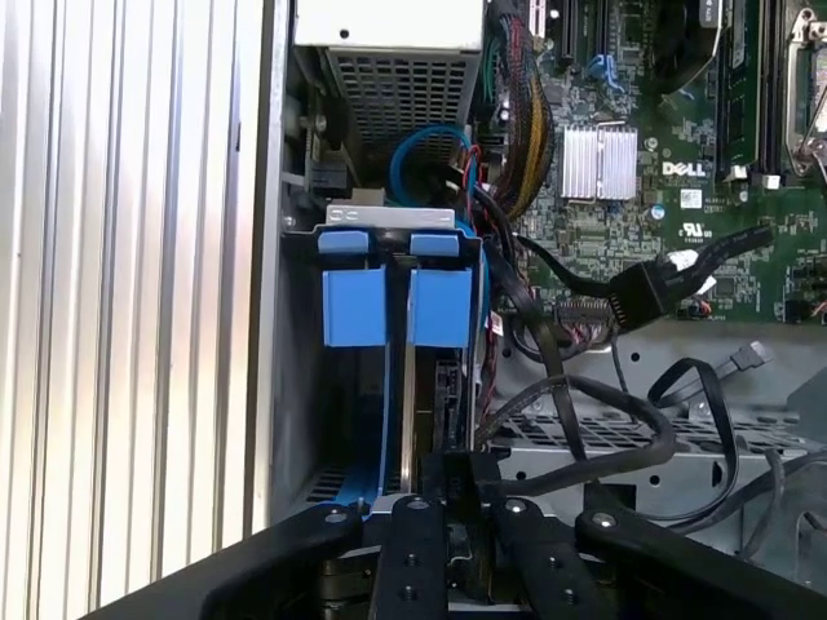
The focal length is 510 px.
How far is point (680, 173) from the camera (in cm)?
30.8
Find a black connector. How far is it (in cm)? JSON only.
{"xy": [638, 297], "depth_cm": 12.4}
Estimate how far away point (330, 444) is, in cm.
27.2
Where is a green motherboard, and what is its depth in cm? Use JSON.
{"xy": [685, 128], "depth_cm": 30.8}
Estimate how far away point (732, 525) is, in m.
0.219
